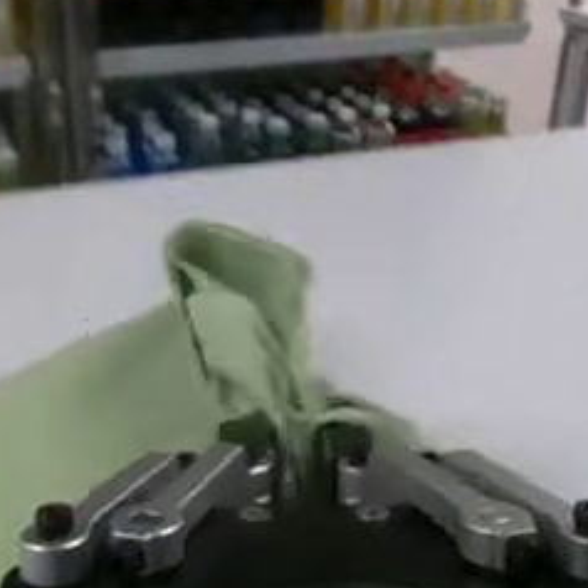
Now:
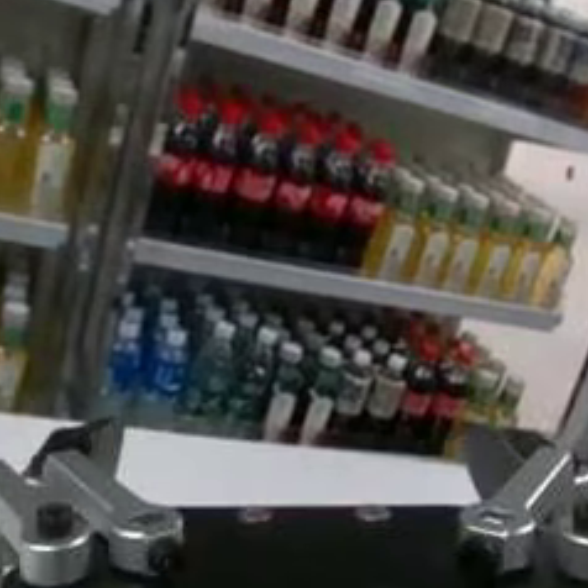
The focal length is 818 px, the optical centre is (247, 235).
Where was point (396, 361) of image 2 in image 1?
[380, 110]
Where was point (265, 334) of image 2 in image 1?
[248, 116]
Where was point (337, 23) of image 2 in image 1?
out of view
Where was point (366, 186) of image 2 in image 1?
out of view
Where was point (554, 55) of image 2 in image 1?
out of view
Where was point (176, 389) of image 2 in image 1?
hidden
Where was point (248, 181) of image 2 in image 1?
out of view
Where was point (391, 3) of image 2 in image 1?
out of view
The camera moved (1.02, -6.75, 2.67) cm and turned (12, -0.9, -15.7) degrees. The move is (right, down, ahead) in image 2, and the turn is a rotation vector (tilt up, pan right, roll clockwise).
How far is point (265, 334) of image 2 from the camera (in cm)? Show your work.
Same point in image 1: (248, 116)
Lens distortion: small
Without the rotation = (248, 116) rotated by (-12, 0.9, 15.7) degrees = (269, 293)
Parallax in y = 293 - 334 = -41 px
Pixels from centre = 293 - 235 = 58 px
Depth = (focal length * move down - pixels from centre * move ahead) / parallax = (818 * (-6.75) - 58 * 2.67) / (-41) = (-5521.5 - 154.86) / (-41) = -5676.36 / (-41) = 138.4 cm
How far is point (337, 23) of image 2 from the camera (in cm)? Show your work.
Same point in image 1: out of view, so can't triangulate
Depth ~ 132.8 cm
